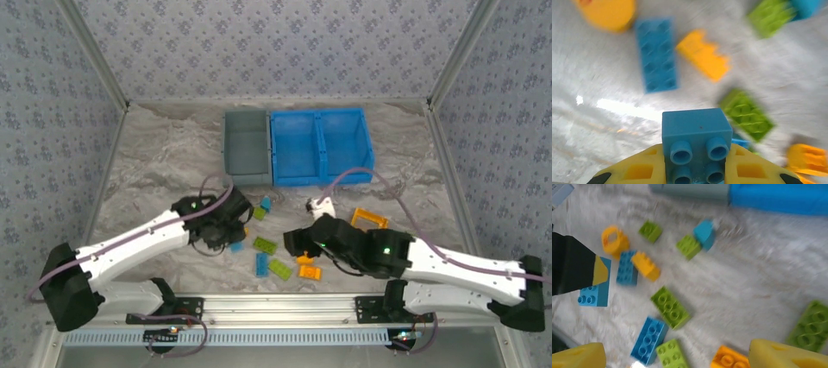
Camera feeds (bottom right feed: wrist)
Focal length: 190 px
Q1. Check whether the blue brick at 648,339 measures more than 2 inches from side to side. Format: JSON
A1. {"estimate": false}

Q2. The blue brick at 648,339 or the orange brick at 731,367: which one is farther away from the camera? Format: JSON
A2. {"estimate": "blue brick"}

